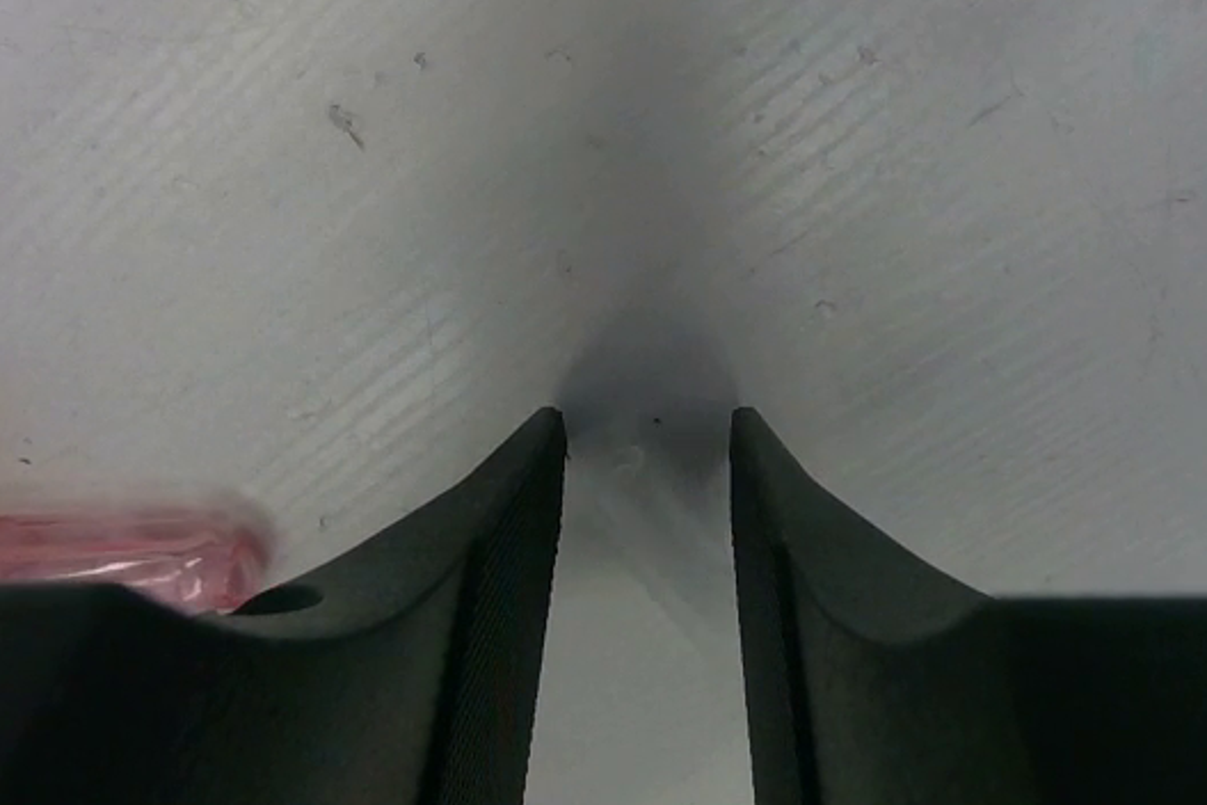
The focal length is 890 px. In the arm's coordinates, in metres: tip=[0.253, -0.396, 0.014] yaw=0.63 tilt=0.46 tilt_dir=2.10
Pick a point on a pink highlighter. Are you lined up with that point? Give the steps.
Pink highlighter: pixel (90, 550)
Where the gripper would land: (636, 443)
Offset right in the picture ≈ -0.090 m
Offset up in the picture ≈ -0.013 m
Picture right, in the arm's axes = (cos(yaw), sin(yaw)) = (cos(0.63), sin(0.63)) = (0.808, 0.589)
Picture up, in the arm's axes = (-sin(yaw), cos(yaw)) = (-0.589, 0.808)
Move = offset right × picture right + offset up × picture up = -0.090 × (0.808, 0.589) + (-0.013) × (-0.589, 0.808) = (-0.065, -0.064) m
New position = tip + move = (0.253, -0.396) + (-0.065, -0.064) = (0.188, -0.460) m
Distance to move = √((-0.065)² + (-0.064)²) = 0.091 m
Lined up (within 0.02 m)? 0.091 ≥ 0.02, so no
